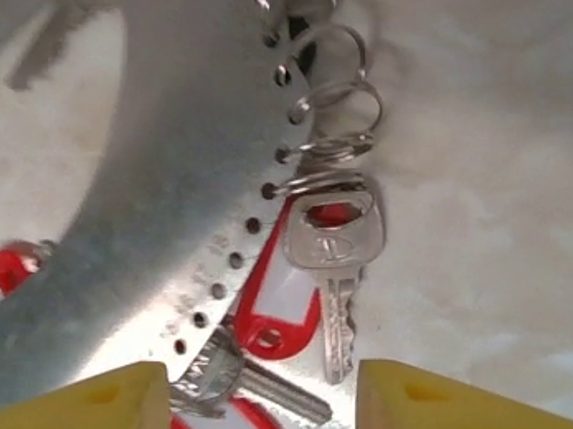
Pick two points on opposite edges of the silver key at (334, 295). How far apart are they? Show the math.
Physical span ≈ 5.3 cm
Edge pixels: (334, 192), (334, 383)
Span in pixels = 383 - 192 = 191 px
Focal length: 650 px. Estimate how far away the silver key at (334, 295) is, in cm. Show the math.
Depth = focal length · physical span / span in pixels = 650 · 5.3 / 191 = 18.0 cm
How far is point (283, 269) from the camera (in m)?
0.17
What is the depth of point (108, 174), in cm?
18.4
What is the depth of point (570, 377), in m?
0.16
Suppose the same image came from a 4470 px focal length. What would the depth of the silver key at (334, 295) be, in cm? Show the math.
Depth = focal length · physical span / span in pixels = 4470 · 5.3 / 191 = 124.0 cm
